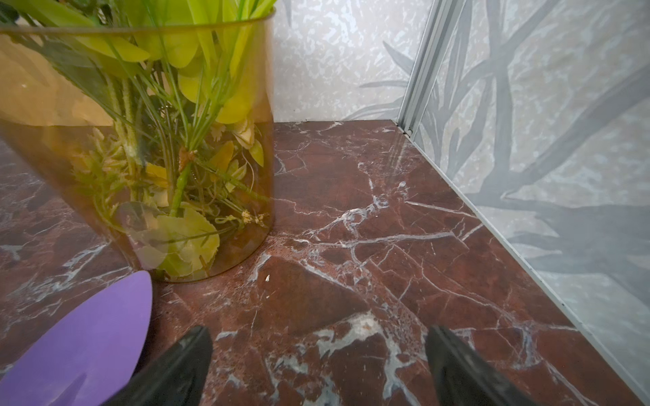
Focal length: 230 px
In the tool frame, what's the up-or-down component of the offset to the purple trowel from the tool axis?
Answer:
down by 6 cm
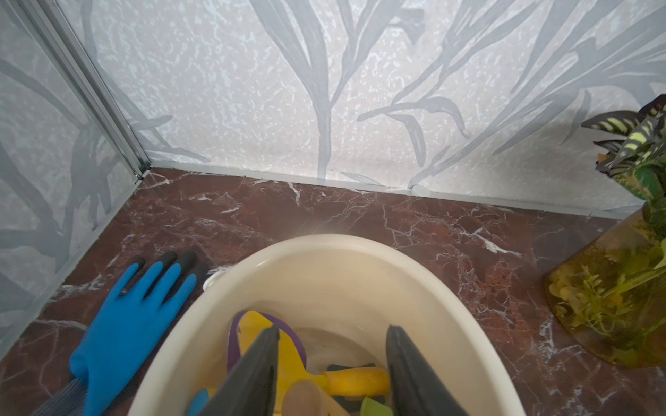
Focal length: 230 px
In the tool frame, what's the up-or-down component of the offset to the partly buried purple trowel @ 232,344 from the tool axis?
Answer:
down by 7 cm
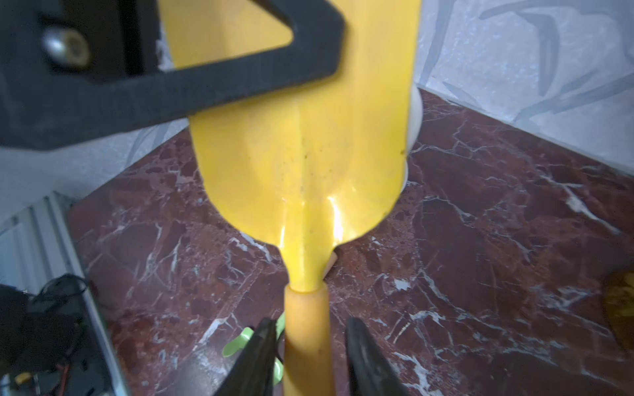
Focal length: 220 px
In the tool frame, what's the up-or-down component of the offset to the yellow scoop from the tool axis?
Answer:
up by 7 cm
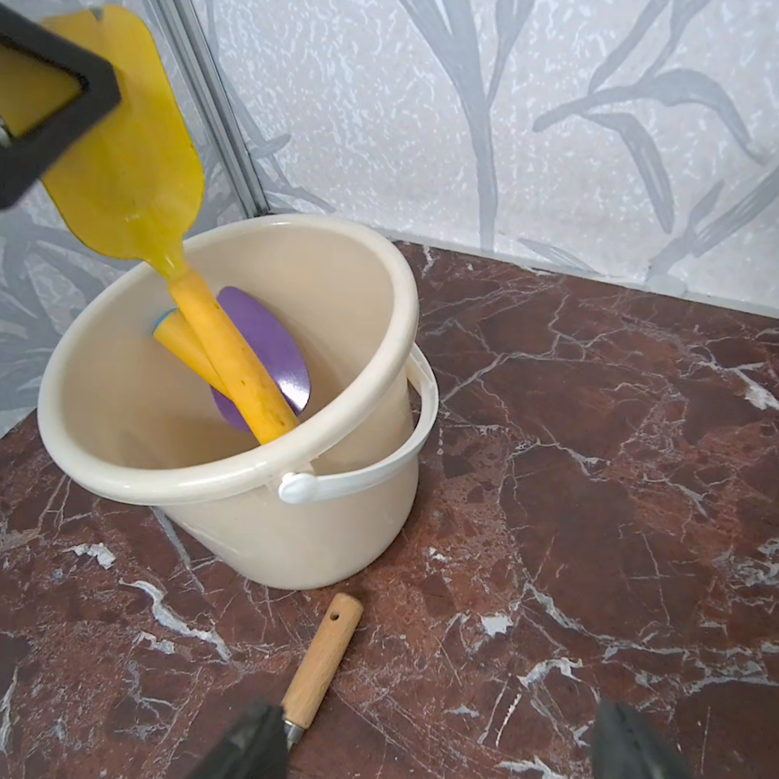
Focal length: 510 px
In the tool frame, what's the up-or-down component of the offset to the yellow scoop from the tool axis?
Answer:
up by 8 cm
